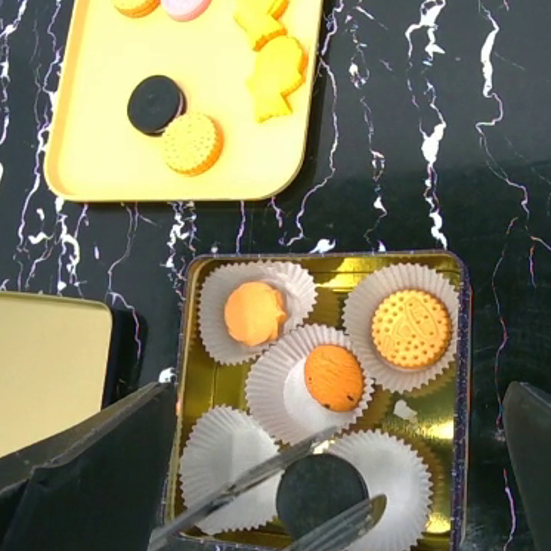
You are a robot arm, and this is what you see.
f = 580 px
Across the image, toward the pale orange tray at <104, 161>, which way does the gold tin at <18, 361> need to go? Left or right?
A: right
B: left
A
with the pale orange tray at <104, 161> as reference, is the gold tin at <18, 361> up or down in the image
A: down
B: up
A
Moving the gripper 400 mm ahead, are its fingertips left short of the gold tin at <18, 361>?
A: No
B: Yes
A
